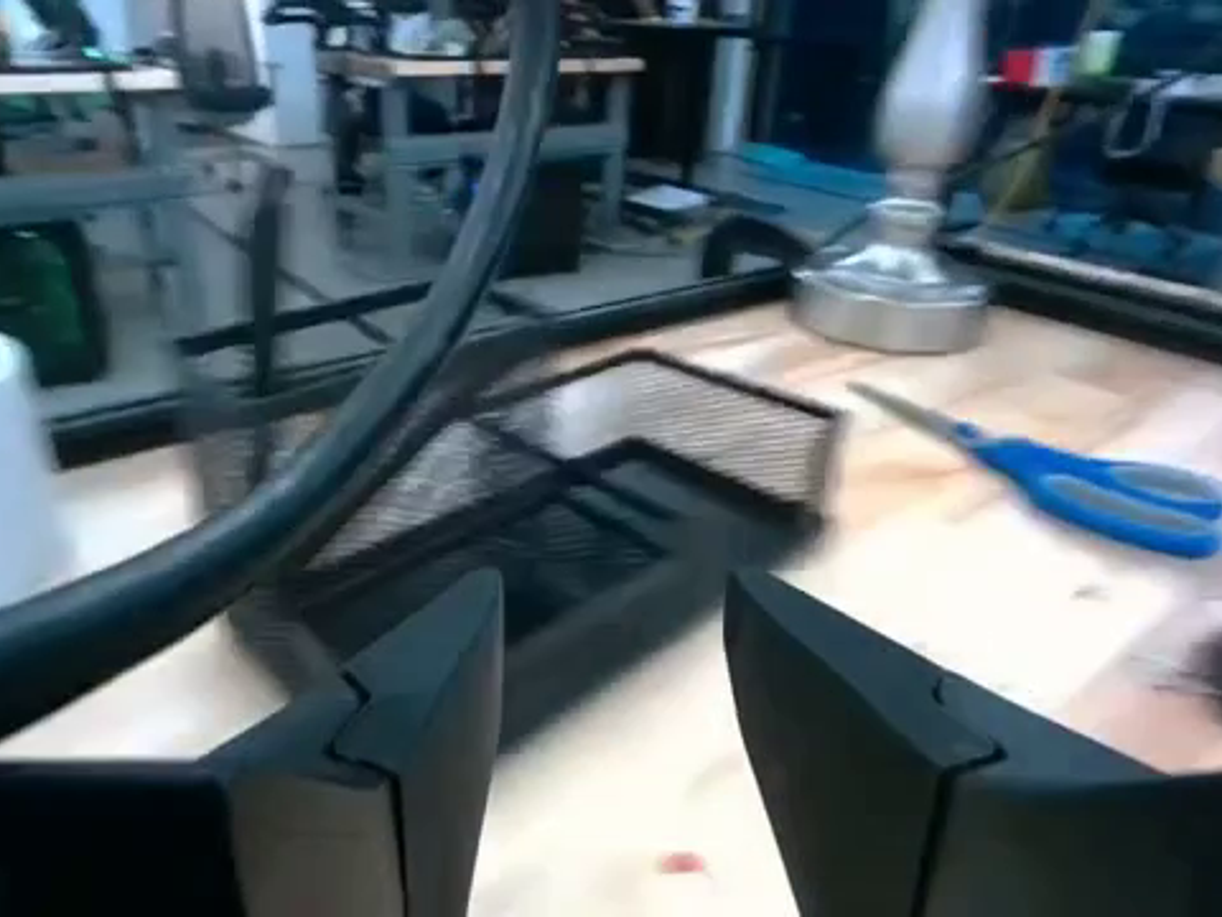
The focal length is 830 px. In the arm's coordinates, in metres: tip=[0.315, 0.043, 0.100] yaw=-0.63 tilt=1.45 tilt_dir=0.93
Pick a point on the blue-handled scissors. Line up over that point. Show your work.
Blue-handled scissors: at (1154, 508)
Spot straight below the gripper: below the image
Gap right in the image ≈ 0.271 m
Gap up in the image ≈ 0.231 m
Image right, in the arm's axes = (cos(yaw), sin(yaw)) = (cos(-0.63), sin(-0.63)) = (0.808, -0.589)
Image up, in the arm's axes = (-sin(yaw), cos(yaw)) = (0.589, 0.808)
Move = gap right × image right + gap up × image up = 0.271 × (0.808, -0.589) + 0.231 × (0.589, 0.808) = (0.355, 0.027) m
Goal = tip + move = (0.315, 0.043) + (0.355, 0.027) = (0.670, 0.070) m
Distance to move = √(0.355² + 0.027²) = 0.356 m
Lined up before moving (within 0.02 m)? 0.356 ≥ 0.02, so no
